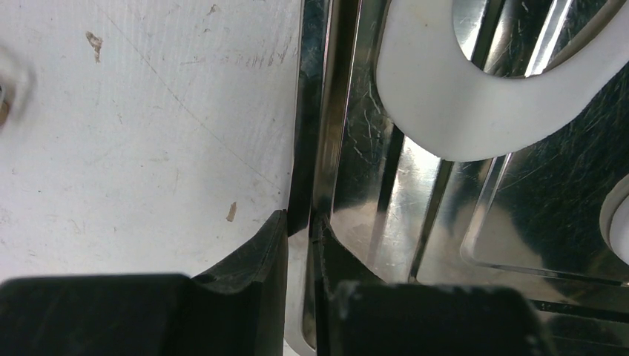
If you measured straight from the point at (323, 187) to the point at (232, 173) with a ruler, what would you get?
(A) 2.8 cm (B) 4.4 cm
B
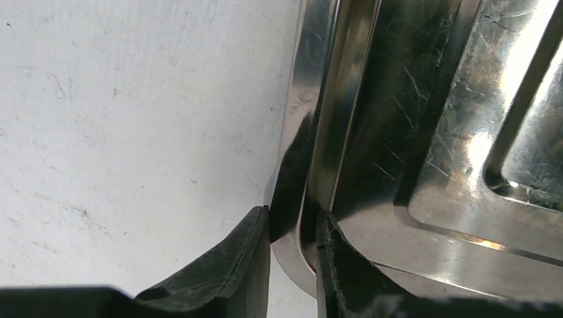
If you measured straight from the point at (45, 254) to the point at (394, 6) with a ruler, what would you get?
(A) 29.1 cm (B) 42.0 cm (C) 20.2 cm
C
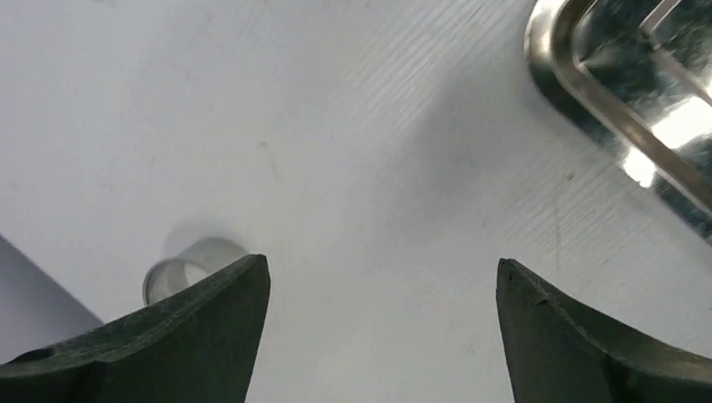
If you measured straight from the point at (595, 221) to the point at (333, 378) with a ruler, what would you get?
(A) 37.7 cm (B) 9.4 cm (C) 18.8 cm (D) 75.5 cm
C
